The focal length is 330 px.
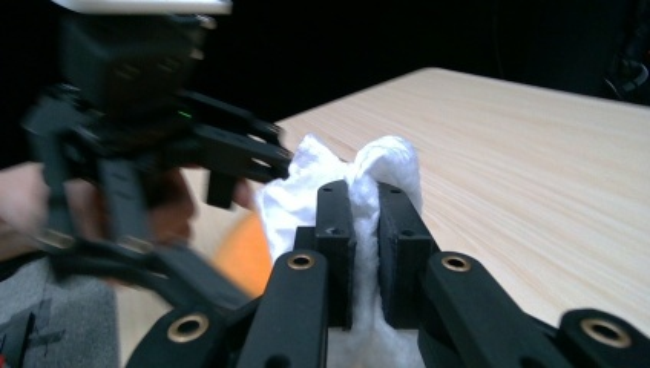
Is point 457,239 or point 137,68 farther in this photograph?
point 457,239

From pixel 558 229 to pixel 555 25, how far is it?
151.4 centimetres

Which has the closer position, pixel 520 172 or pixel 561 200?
pixel 561 200

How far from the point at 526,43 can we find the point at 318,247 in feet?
5.822

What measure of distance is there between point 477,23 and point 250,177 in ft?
4.572

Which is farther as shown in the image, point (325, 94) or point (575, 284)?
point (325, 94)

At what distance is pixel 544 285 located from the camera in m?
0.226

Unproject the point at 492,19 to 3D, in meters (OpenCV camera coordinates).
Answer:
(0.668, -0.655, 1.314)

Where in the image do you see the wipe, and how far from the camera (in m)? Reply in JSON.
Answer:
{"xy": [302, 190], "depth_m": 0.113}

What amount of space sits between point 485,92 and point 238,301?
0.531 meters

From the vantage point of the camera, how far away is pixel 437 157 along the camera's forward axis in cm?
38.3

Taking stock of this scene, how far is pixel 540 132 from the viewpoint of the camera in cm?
39.6

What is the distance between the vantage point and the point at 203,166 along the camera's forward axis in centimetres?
16.8

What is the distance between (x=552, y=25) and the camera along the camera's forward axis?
1.374 m

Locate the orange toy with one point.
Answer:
(239,255)

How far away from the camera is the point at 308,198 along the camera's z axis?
0.351ft

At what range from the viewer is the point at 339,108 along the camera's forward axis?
555 mm

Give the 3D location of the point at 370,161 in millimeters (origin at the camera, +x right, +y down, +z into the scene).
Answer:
(13, -6, 94)

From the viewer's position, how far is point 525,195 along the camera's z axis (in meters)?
0.306
